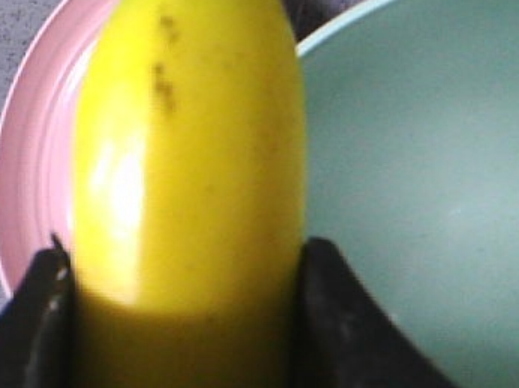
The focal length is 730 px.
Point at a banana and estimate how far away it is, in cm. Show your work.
Pixel: (189, 143)
Edge pixels: (73, 193), (303, 197)
Size in pixels = √((303 - 73)² + (197 - 193)²) = 230 px
Physical size ≈ 3.0 cm
Distance = focal length × physical size / size in pixels = 730 × 3.0 / 230 = 9.5 cm
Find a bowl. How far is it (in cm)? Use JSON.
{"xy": [470, 89], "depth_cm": 20.0}
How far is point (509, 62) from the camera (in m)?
0.192
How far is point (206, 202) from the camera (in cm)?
8.8
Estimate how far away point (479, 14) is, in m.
0.180
